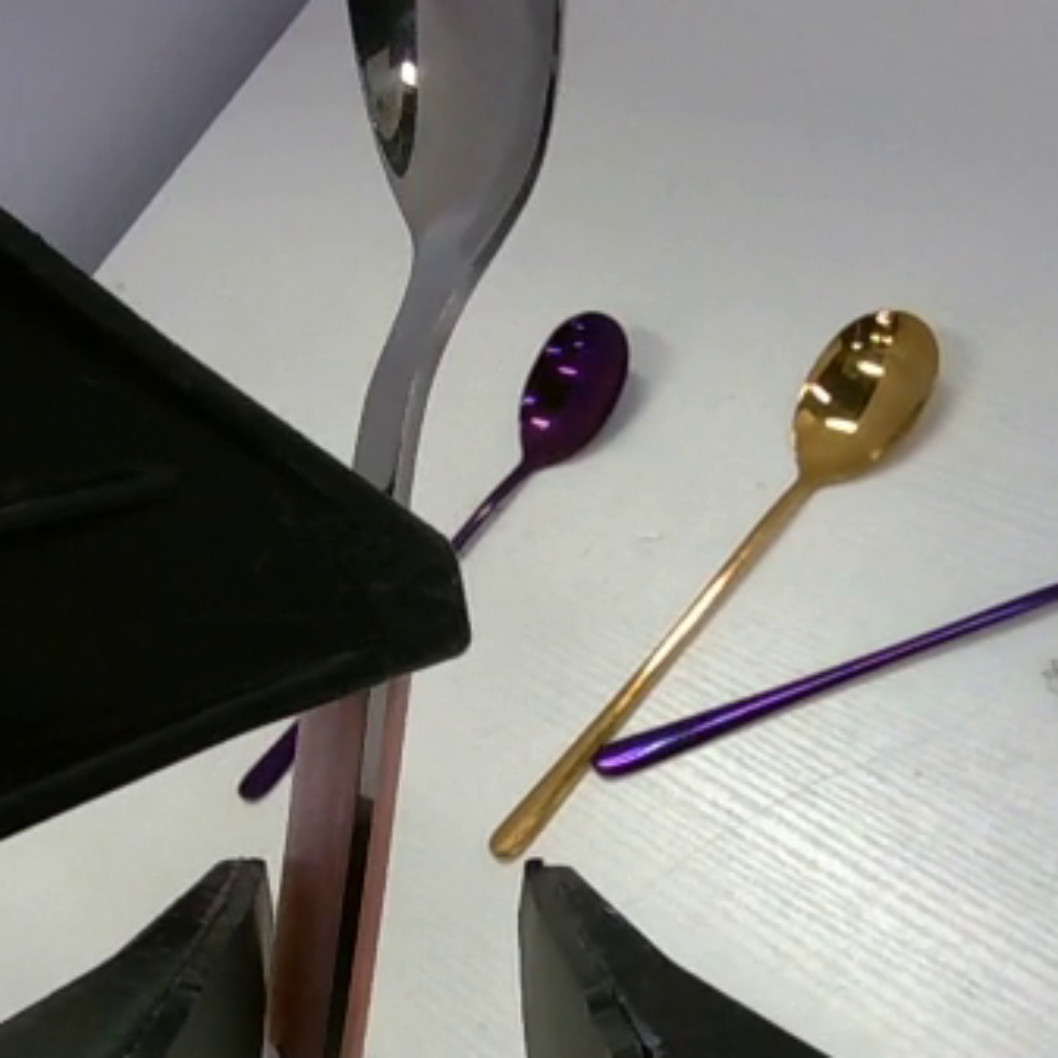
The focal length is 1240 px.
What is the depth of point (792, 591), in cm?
37.6
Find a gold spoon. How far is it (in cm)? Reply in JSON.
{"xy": [864, 390], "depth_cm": 37.1}
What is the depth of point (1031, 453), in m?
0.360
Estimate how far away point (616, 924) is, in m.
0.119
